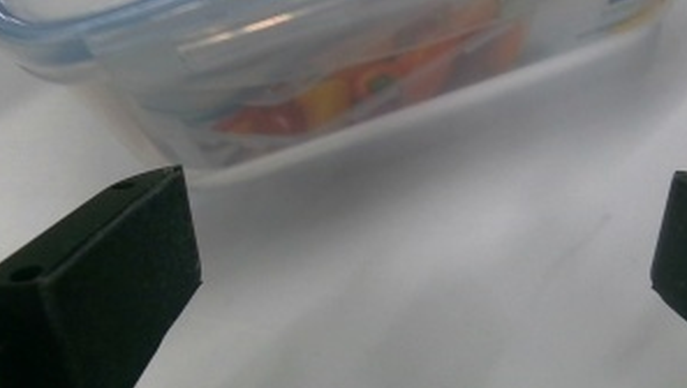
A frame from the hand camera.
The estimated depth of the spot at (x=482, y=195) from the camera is 14.5 cm.
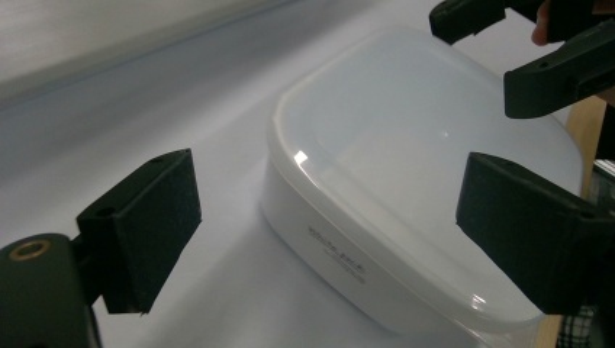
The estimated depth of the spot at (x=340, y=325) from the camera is 14.0 cm.
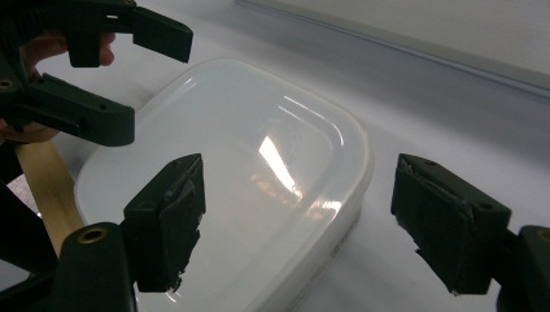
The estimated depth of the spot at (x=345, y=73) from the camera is 22.2 cm.
